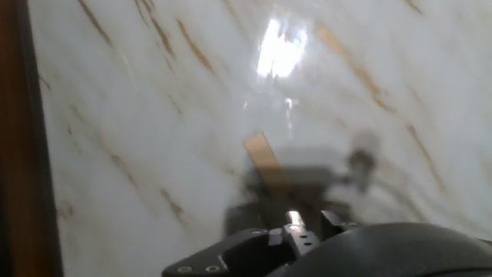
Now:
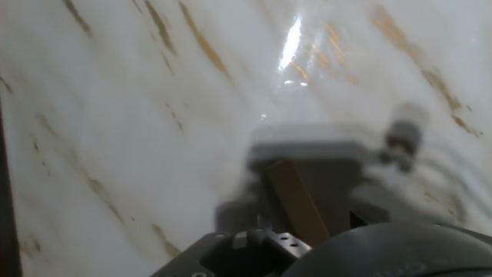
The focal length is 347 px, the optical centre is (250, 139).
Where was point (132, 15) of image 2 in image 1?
[142, 30]
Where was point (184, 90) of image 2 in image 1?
[182, 85]
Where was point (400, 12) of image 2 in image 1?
[337, 24]
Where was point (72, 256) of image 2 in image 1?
[98, 215]
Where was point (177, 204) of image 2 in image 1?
[179, 171]
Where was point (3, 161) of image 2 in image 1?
[43, 143]
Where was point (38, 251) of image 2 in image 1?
[71, 214]
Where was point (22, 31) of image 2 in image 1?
[58, 44]
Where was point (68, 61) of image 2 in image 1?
[94, 66]
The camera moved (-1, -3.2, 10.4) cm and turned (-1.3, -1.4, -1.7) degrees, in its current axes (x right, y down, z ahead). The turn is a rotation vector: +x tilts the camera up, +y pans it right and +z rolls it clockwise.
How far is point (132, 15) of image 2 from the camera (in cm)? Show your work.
Same point in image 1: (142, 30)
Lens distortion: small
With the camera's turn undone = (142, 30) rotated by (1.3, 1.4, 1.7) degrees = (154, 19)
Parallax in x = 154 − 132 = 22 px
Pixels from centre = 154 − 250 = -96 px
Depth = (focal length × move right − pixels from centre × move ahead) / parallax = (347 × (-1) − (-96) × 10.4) / 22 = (-347 − (-998.4)) / 22 = 651.4 / 22 = 29.6 cm
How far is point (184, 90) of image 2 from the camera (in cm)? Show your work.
Same point in image 1: (182, 85)
Lens distortion: small
With the camera's turn undone = (182, 85) rotated by (1.3, 1.4, 1.7) degrees = (192, 75)
Parallax in y = 75 − 90 = -15 px
Pixels from centre = 75 − 139 = -64 px
Depth = (focal length × move down − pixels from centre × move ahead) / parallax = (347 × (-3.2) − (-64) × 10.4) / (-15) = (-1110.4 − (-665.6)) / (-15) = -444.8 / (-15) = 29.7 cm
